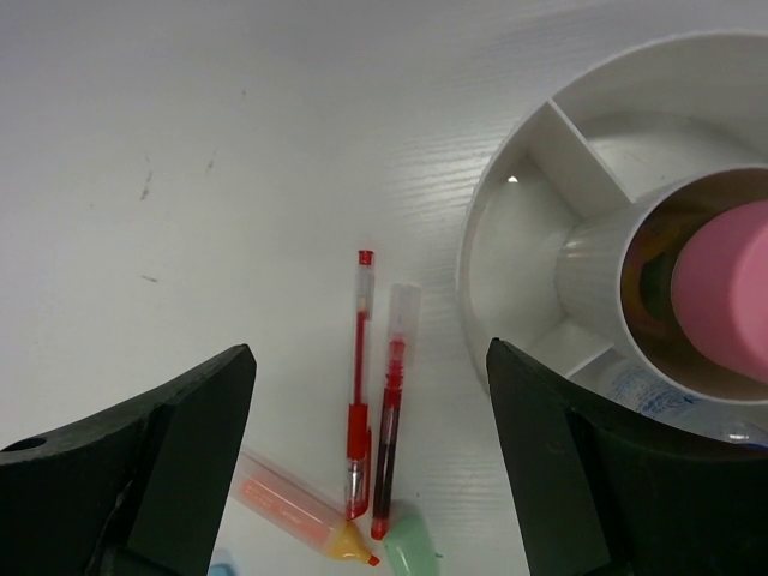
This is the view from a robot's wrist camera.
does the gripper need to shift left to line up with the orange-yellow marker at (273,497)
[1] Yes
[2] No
1
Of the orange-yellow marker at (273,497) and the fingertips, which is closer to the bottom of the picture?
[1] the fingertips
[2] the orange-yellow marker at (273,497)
2
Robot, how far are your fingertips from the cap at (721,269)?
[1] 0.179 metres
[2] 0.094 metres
2
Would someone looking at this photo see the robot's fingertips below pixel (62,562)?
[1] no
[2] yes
1
